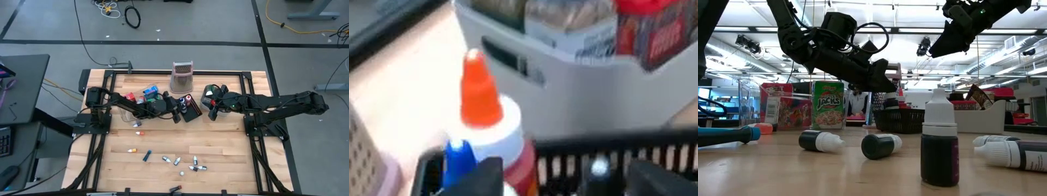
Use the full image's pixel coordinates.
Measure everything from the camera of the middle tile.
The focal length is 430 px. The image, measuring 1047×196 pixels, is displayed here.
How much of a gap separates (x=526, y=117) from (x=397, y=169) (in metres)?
0.086

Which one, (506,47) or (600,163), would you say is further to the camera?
(506,47)

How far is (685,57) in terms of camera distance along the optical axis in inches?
10.08

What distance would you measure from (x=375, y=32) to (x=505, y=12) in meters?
0.190

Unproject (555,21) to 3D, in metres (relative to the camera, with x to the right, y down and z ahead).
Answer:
(0.017, -0.042, 0.237)

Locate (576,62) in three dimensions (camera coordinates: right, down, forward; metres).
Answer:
(0.026, -0.017, 0.214)

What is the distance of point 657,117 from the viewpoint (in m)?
0.268

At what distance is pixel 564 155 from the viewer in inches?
8.16

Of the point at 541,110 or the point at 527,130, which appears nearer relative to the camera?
the point at 541,110

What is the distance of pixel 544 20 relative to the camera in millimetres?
240

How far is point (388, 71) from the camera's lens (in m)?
0.370

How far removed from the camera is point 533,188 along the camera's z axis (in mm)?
163

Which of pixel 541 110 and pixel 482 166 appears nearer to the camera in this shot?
pixel 482 166

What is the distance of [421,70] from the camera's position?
0.367 meters

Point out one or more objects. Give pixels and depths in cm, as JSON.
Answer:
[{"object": "red can", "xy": [652, 9], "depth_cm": 25.0}, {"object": "grey bin", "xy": [580, 75], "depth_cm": 21.8}]

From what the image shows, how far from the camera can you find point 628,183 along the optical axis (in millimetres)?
107

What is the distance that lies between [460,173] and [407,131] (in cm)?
20.2

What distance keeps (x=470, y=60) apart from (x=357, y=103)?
22.5 cm
